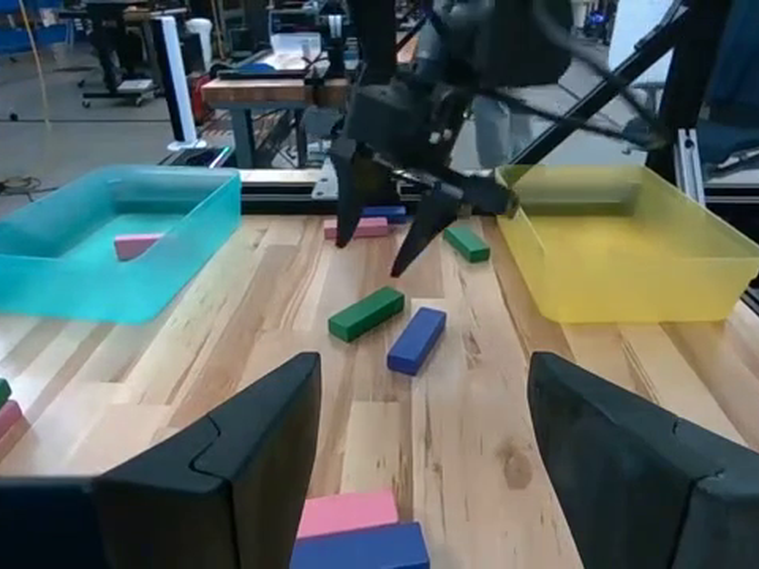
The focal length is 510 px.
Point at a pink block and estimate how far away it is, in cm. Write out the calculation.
Location: (347, 509)
Edges: (343, 493), (349, 530)
Size in the image = √((349 − 343)² + (530 − 493)²) = 37 px
True size ≈ 2.1 cm
Distance = focal length × true size ÷ size in the image = 510 × 2.1 ÷ 37 = 28.9 cm
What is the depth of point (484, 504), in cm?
29.7
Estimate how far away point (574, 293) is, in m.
0.44
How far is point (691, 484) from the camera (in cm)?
6.0
